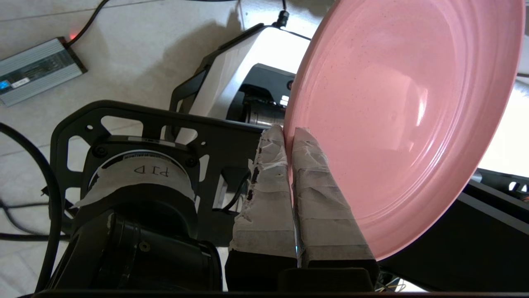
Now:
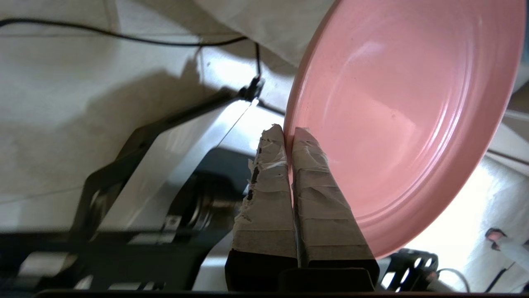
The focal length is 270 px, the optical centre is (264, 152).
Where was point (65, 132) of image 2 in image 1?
[150, 75]
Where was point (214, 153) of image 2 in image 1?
[254, 70]
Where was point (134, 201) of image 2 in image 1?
[202, 109]
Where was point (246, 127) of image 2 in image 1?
[276, 49]
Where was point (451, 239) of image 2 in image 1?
hidden
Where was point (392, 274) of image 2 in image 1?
hidden
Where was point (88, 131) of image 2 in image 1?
[165, 74]
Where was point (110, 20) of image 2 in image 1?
out of view
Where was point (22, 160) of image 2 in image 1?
[126, 97]
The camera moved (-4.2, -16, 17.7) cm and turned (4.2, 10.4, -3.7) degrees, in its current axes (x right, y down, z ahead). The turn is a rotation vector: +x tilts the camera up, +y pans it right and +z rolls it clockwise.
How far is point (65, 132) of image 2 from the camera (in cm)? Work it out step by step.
Match in image 1: (150, 75)
Lens distortion: small
With the camera's turn undone = (150, 75) rotated by (-4.2, -10.4, 3.7) degrees = (95, 80)
Shift in y = 80 − 132 = -52 px
Pixels from centre = 80 − 152 = -72 px
Depth = (focal length × move down − pixels from centre × move ahead) ÷ shift = (270 × (-16) − (-72) × 17.7) ÷ (-52) = (-4320 − (-1274.4)) ÷ (-52) = -3045.6 ÷ (-52) = 58.6 cm
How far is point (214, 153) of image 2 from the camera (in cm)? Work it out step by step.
Match in image 1: (254, 70)
Lens distortion: small
With the camera's turn undone = (254, 70) rotated by (-4.2, -10.4, 3.7) degrees = (210, 88)
Shift in y = 88 − 153 = -65 px
Pixels from centre = 88 − 152 = -64 px
Depth = (focal length × move down − pixels from centre × move ahead) ÷ shift = (270 × (-16) − (-64) × 17.7) ÷ (-65) = (-4320 − (-1132.8)) ÷ (-65) = -3187.2 ÷ (-65) = 49.0 cm
